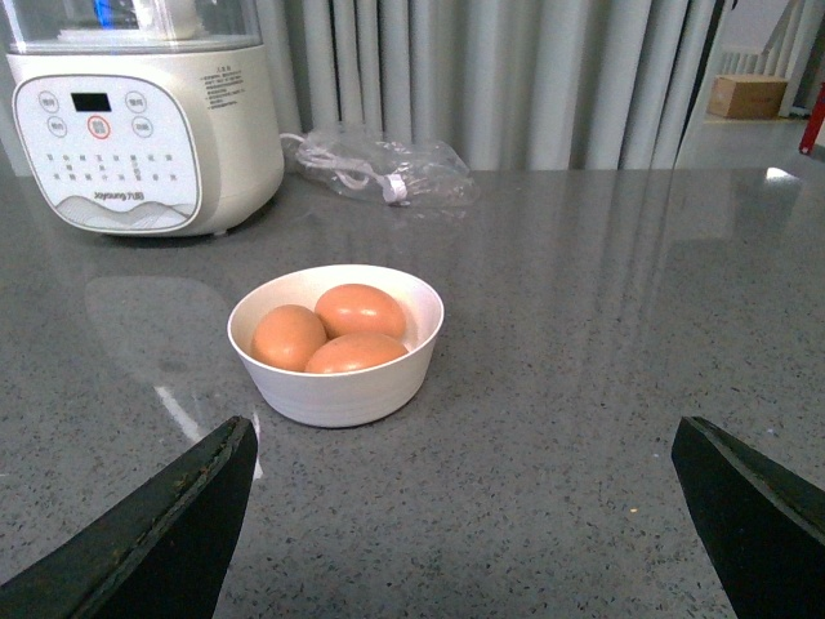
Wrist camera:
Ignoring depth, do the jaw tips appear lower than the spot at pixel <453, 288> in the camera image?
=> yes
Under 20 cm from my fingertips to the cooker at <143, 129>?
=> no
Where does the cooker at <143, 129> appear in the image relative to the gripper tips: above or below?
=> above
